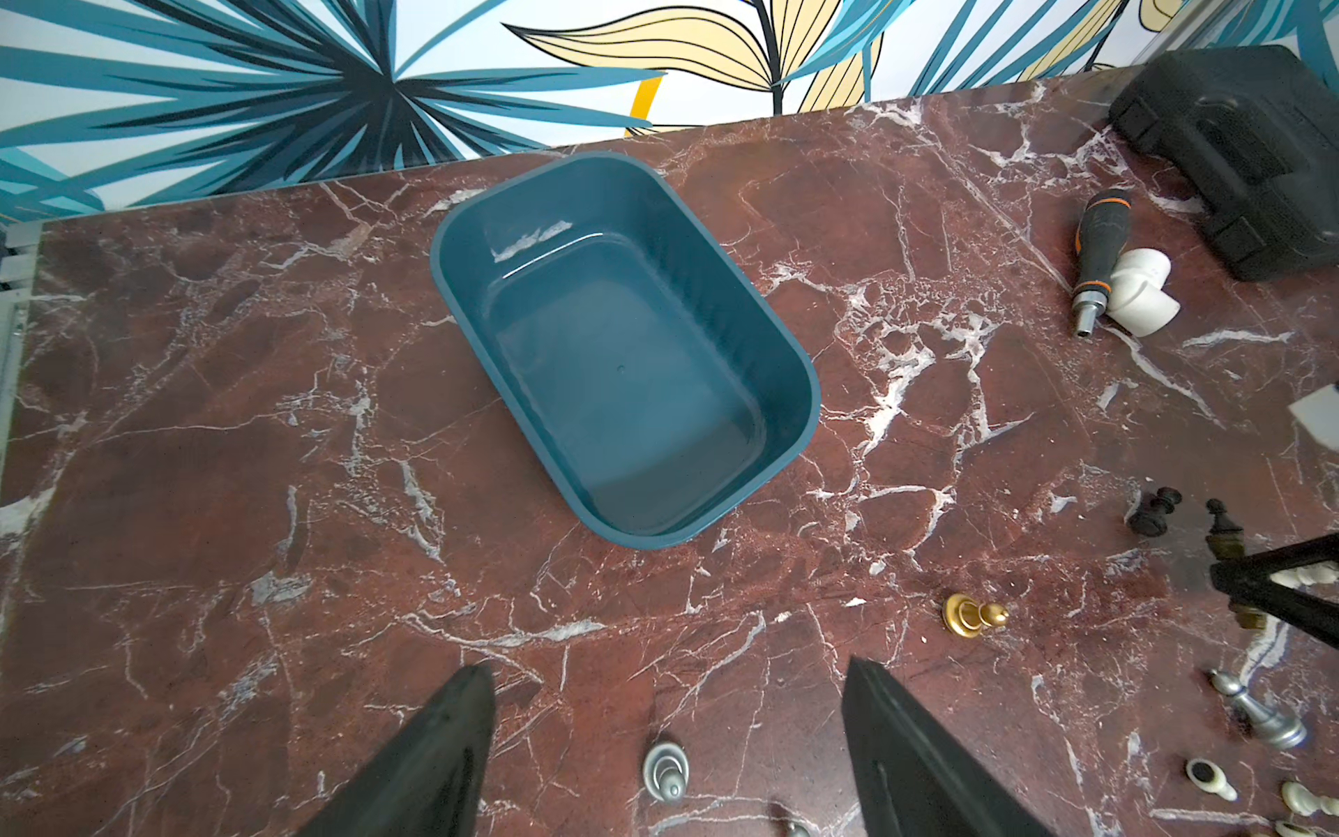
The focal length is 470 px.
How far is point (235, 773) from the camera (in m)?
0.236
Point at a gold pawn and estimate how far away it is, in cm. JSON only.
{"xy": [969, 617], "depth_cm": 29.3}
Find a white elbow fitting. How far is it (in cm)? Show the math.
Pixel: (1141, 306)
Opposite edges: (1138, 336), (1152, 249)
Size in pixels = sqrt((1152 - 1138)^2 + (336 - 249)^2) = 88 px
Real size: about 7.1 cm
Distance from the camera = focal length * real size / size in pixels = 470 * 7.1 / 88 = 37.9 cm
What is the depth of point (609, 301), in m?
0.357
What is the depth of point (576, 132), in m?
0.437
